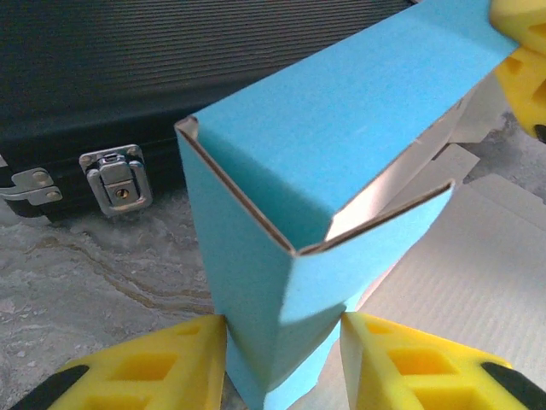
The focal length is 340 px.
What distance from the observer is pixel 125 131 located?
0.492 feet

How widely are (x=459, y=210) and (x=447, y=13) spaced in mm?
158

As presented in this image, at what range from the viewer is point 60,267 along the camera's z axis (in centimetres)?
16.6

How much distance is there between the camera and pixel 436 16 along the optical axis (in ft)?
0.287

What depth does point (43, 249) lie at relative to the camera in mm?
171

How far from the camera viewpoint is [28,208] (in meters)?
0.158

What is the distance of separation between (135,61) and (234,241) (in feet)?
0.488

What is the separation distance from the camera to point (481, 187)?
0.235 metres

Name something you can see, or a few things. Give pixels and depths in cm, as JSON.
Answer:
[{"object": "paper box", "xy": [324, 145], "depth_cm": 5.4}]

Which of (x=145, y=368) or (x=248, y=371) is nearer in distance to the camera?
(x=145, y=368)

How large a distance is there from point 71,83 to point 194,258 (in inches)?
4.01

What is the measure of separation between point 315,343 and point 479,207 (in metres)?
0.182

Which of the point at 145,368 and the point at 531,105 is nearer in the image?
the point at 145,368

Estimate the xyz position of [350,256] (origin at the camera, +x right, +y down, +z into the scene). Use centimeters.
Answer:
(1.3, 0.9, 6.1)

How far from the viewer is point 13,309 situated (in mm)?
152

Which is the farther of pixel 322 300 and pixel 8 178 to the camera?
pixel 8 178

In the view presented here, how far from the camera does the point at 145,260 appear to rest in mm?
174

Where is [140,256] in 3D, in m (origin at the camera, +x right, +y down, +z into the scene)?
(-0.072, 0.027, 0.175)
